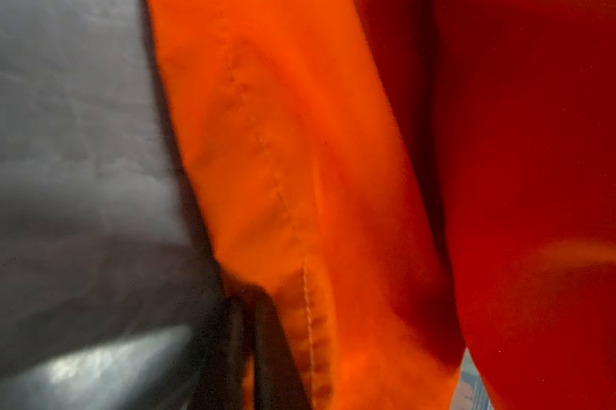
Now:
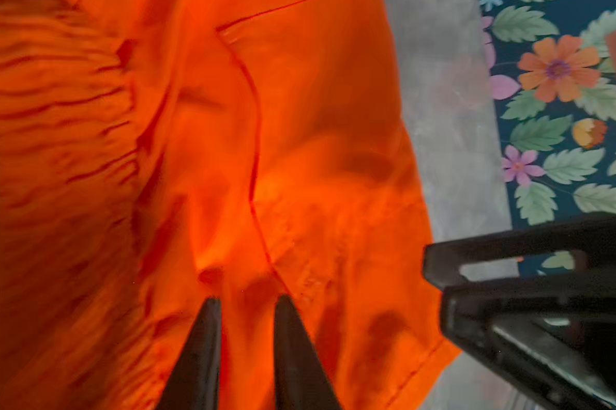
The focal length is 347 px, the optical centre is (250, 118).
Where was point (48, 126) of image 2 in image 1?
moved
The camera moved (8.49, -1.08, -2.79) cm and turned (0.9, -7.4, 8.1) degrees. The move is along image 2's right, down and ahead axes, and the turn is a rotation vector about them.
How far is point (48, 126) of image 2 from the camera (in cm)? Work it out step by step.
Match in image 1: it moved, so can't triangulate
Estimated depth: about 8.6 cm
